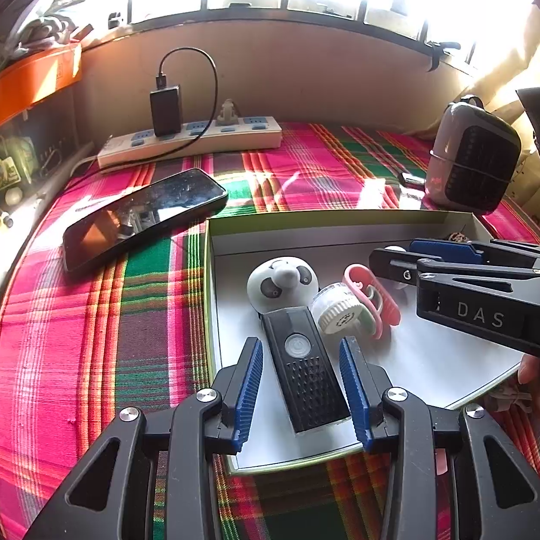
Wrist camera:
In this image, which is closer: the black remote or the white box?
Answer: The black remote sits closer.
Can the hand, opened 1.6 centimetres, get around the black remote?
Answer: no
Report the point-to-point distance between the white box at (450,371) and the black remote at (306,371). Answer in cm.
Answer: Roughly 10.3 centimetres in a straight line.
